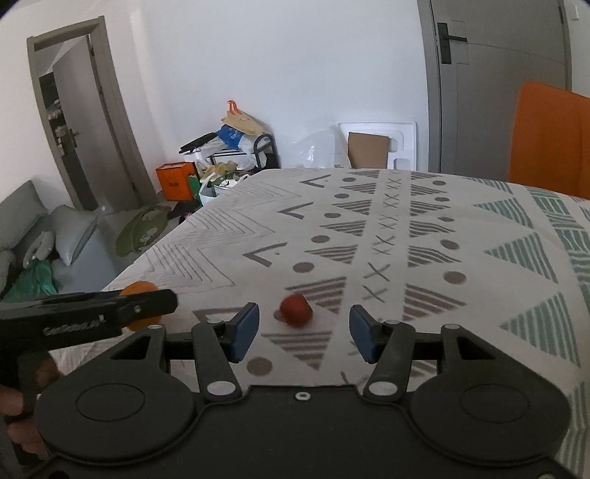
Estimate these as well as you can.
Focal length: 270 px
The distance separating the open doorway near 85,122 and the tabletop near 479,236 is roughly 3220 millimetres.
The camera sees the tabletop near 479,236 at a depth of 228 millimetres.
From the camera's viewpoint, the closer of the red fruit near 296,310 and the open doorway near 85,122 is the red fruit.
